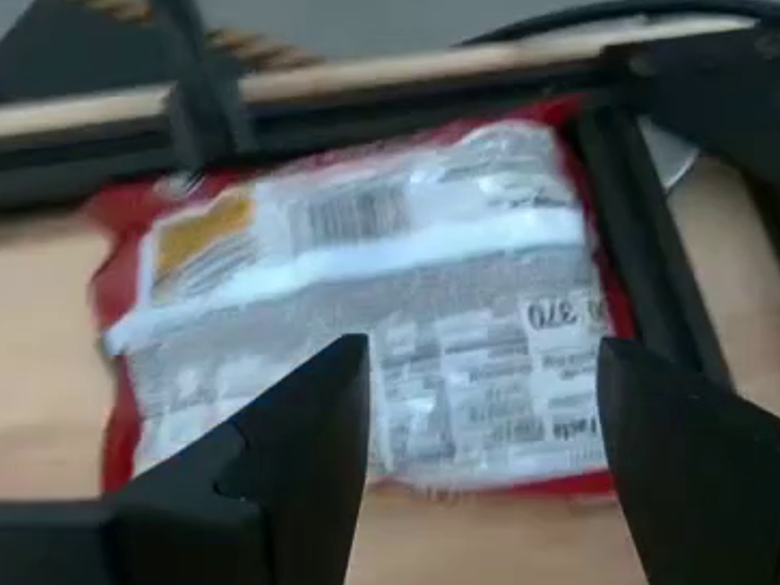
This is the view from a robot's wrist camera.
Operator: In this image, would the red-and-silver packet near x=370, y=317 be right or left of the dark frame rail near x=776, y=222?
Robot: Left
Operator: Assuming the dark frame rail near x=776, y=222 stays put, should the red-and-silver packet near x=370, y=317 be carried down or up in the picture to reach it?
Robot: Up
